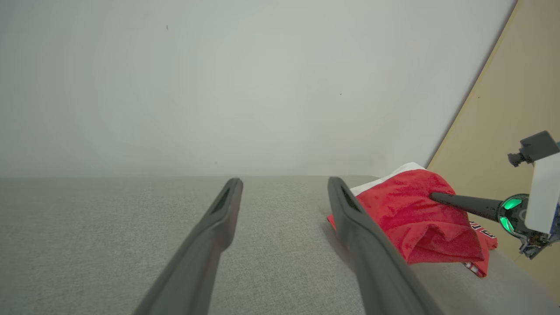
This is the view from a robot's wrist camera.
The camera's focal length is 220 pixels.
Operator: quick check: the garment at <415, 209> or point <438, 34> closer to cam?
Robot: garment at <415, 209>
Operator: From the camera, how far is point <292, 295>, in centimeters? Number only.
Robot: 21.0
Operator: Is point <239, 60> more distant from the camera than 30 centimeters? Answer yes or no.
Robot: yes
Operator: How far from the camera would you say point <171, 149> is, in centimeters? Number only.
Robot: 56.3
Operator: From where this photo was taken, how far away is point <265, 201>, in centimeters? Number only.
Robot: 34.5
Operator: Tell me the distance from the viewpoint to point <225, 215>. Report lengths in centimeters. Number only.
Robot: 7.8
